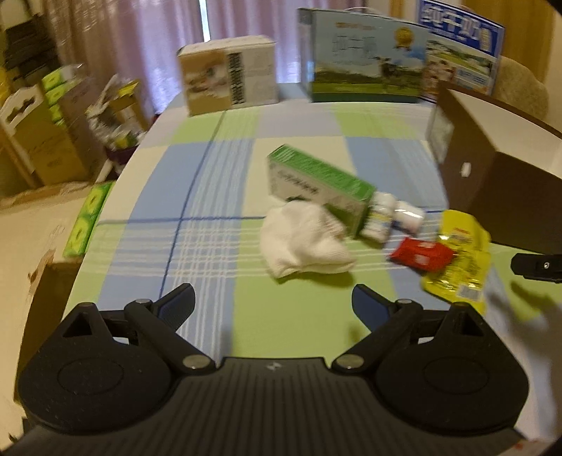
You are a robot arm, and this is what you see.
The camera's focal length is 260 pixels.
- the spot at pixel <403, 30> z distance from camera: 37.9 cm
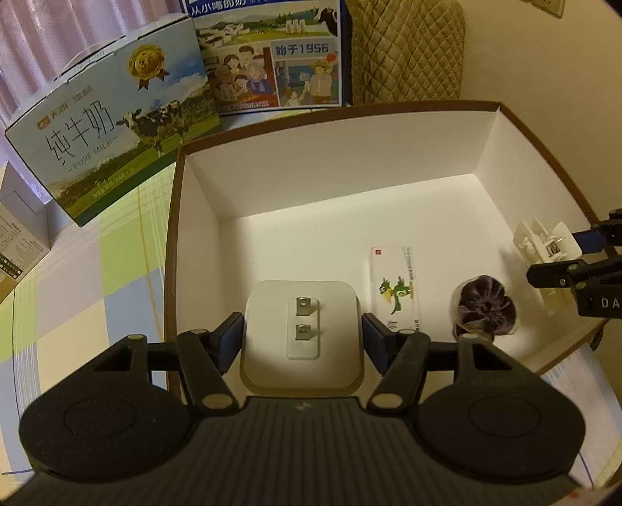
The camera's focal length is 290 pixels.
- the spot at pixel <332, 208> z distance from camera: 32.1 cm
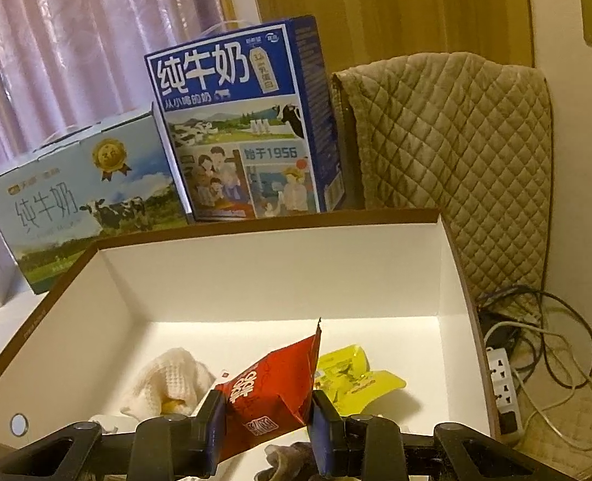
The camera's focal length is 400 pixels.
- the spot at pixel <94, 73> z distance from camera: 125.8 cm
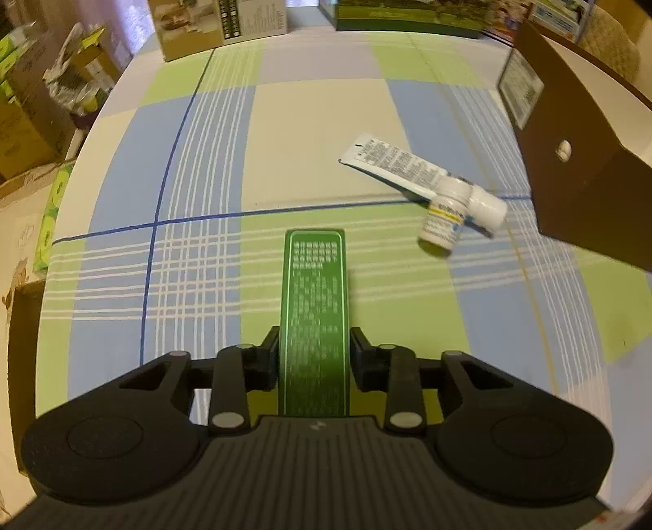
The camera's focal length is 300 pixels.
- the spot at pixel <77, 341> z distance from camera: 17.4 cm
